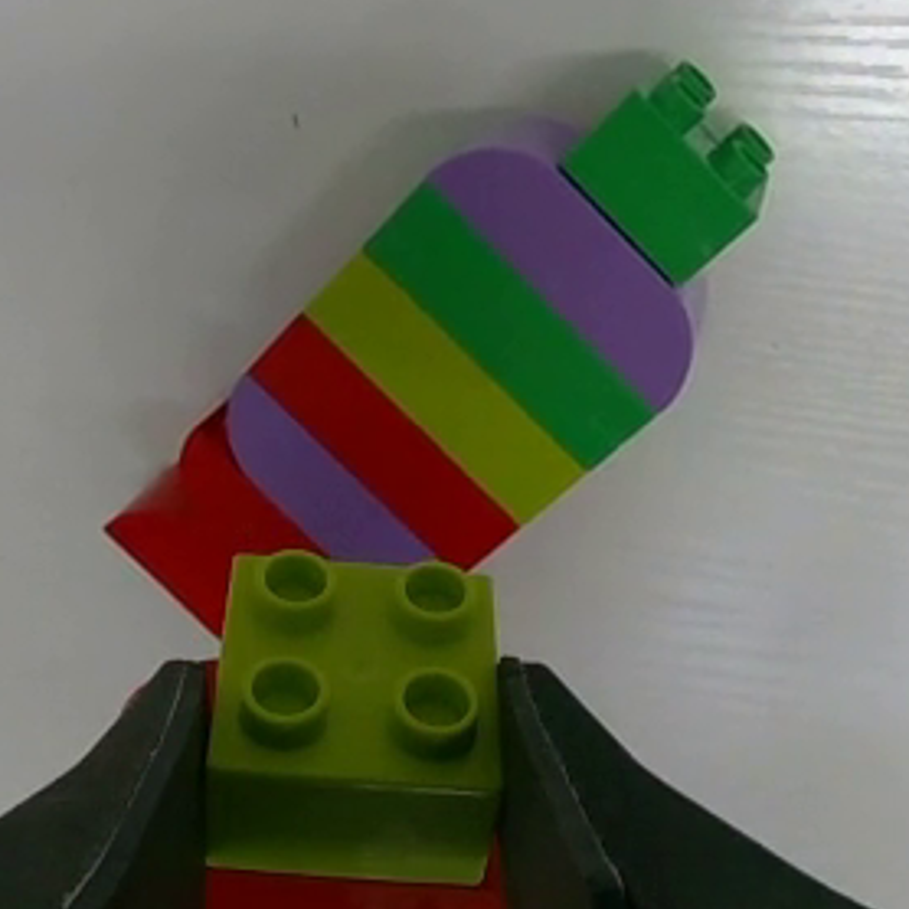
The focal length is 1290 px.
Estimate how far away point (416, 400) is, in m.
0.261
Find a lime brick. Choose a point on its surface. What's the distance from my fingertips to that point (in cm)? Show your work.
Where the fingertips would meet: pixel (355, 681), depth ≈ 14.9 cm
Lime brick: pixel (361, 312), depth ≈ 25.7 cm
Ahead = object depth − fingertip depth = 25.7 − 14.9 = 10.8 cm
Right of the fingertips ≈ -0.1 cm
Down from the fingertips ≈ -5.8 cm
Distance = √(ahead² + right² + down²) = √(10.8² + (-0.1)² + (-5.8)²) = 12.3 cm
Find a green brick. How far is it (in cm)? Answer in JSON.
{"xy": [351, 763], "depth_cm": 13.8}
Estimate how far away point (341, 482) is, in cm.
27.5
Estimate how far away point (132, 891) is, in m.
0.087
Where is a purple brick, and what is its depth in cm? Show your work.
Pixel: (511, 191)
Edges: (490, 145), (691, 346)
Apparent span = √((691 − 490)² + (346 − 145)²) = 284 px
Physical span ≈ 5.3 cm
Distance from the camera = focal length × physical span ÷ apparent span = 1290 × 5.3 ÷ 284 = 24.1 cm
